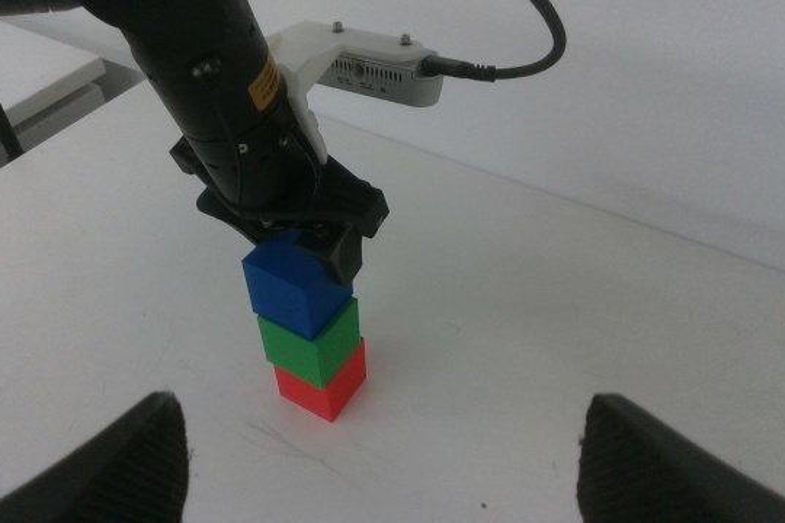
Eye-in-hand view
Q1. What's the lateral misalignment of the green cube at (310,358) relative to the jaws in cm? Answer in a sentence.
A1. The lateral offset of the green cube at (310,358) from the gripper fingertips is 3.5 cm to the left.

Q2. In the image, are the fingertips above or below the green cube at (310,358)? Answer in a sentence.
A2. The fingertips appear below the green cube at (310,358) in the image.

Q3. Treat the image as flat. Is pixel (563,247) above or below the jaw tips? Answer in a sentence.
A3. Pixel (563,247) appears above the jaw tips in the image.

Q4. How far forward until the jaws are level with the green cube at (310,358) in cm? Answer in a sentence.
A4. Projected onto the approach axis, the distance from the fingertips to the green cube at (310,358) comes to 29.1 cm.

